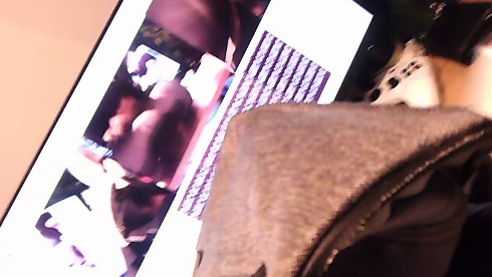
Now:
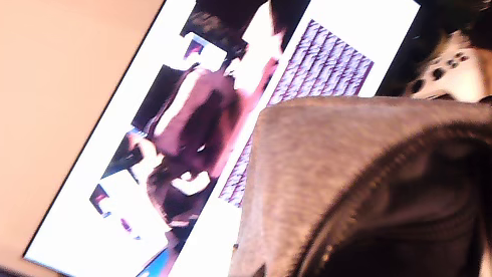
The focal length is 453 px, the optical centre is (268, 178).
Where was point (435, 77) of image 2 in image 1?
[391, 86]
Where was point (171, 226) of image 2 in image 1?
[128, 241]
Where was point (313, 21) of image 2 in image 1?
[267, 32]
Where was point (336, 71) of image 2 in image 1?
[293, 82]
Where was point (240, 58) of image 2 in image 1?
[194, 70]
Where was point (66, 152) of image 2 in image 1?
[19, 168]
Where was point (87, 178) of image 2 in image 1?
[39, 195]
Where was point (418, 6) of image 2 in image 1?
[371, 16]
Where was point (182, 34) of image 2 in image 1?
[132, 47]
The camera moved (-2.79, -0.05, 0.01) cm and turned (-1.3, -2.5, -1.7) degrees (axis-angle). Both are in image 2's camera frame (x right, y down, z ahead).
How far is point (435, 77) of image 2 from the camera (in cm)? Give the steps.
In image 1: (391, 86)
Lens distortion: small
Corrected for the turn = (391, 86) rotated by (1.3, 2.5, 1.7) degrees = (416, 78)
Parallax in x = 416 − 435 = -19 px
Pixels from centre = 416 − 268 = 148 px
Depth = (focal length × move right − pixels from centre × move ahead) ÷ parallax = (453 × (-2.79) − 148 × 0.01) ÷ (-19) = (-1263.87 − 1.48) ÷ (-19) = -1265.35 ÷ (-19) = 66.6 cm
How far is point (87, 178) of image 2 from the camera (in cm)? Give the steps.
In image 1: (39, 195)
Lens distortion: small
Corrected for the turn = (39, 195) rotated by (1.3, 2.5, 1.7) degrees = (63, 178)
Parallax in x = 63 − 87 = -24 px
Pixels from centre = 63 − 268 = -205 px
Depth = (focal length × move right − pixels from centre × move ahead) ÷ parallax = (453 × (-2.79) − (-205) × 0.01) ÷ (-24) = (-1263.87 − (-2.05)) ÷ (-24) = -1261.82 ÷ (-24) = 52.6 cm
